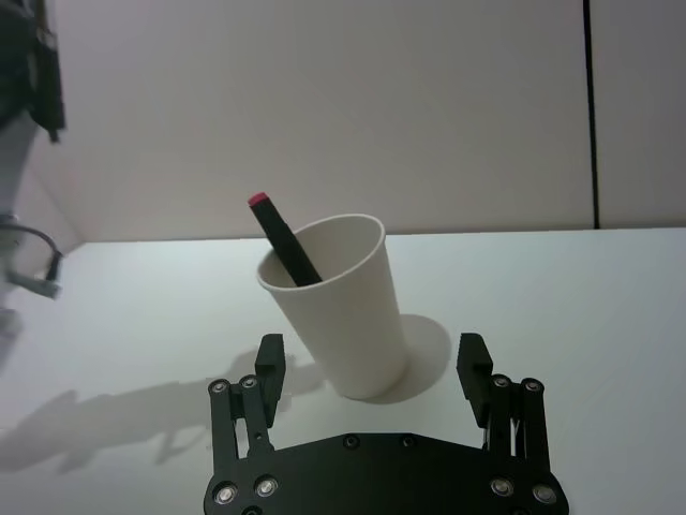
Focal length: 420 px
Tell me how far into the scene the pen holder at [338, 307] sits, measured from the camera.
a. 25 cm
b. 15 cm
a

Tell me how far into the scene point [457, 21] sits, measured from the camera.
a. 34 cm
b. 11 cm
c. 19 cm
a

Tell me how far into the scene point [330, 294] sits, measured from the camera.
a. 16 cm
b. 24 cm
b

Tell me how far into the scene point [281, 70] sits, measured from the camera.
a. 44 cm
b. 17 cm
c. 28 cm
a

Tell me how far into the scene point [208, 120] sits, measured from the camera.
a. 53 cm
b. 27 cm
a

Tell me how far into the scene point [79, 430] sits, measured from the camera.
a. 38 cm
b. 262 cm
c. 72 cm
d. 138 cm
a

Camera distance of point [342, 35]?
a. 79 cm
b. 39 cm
b

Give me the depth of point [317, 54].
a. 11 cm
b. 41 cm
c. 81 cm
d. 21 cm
b

